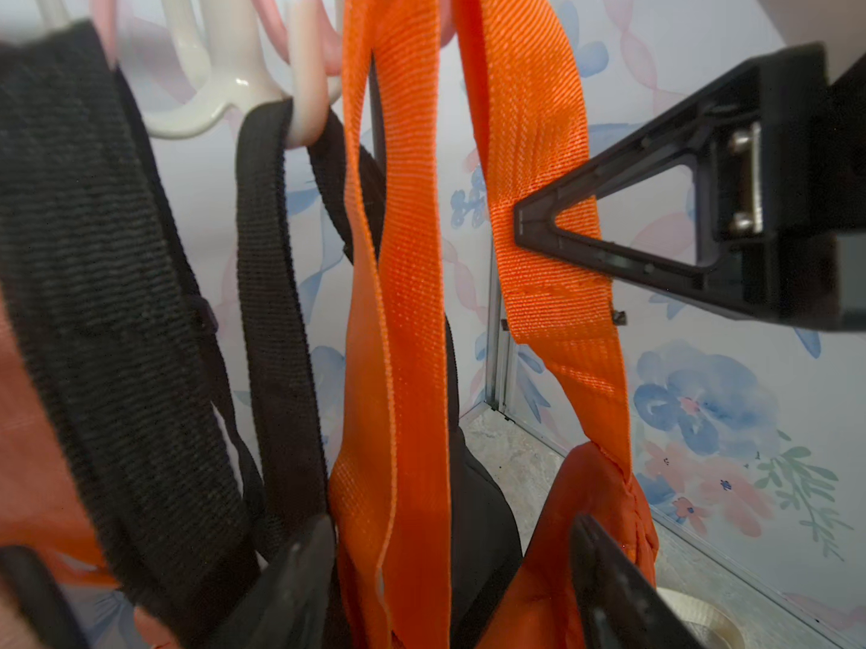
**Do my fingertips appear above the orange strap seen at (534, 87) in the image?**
no

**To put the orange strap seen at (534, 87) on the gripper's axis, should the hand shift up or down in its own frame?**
up

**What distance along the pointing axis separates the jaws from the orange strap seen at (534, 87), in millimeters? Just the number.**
78

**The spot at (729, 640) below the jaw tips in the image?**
yes

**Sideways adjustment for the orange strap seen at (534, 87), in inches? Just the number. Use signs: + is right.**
1.0

